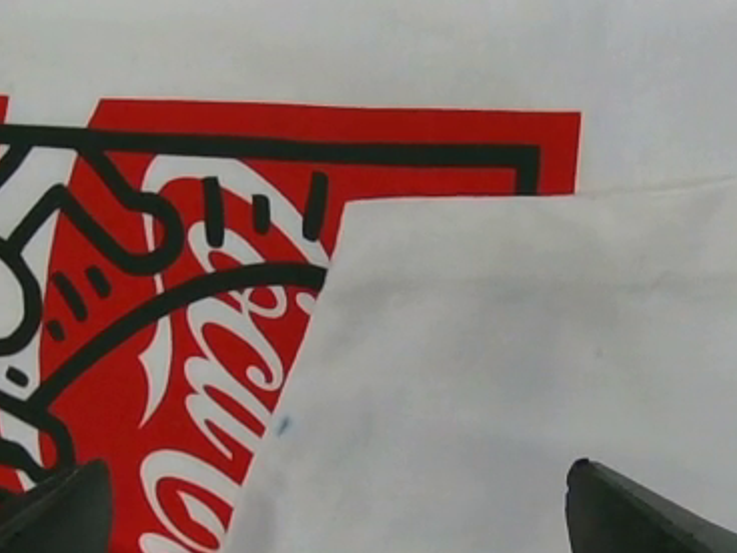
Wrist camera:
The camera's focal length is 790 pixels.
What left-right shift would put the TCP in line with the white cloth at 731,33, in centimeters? Approximately 10.5 centimeters to the right.
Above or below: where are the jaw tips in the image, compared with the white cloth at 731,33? The jaw tips appear below the white cloth at 731,33 in the image.
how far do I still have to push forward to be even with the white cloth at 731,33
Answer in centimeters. Around 12.3 centimeters forward.
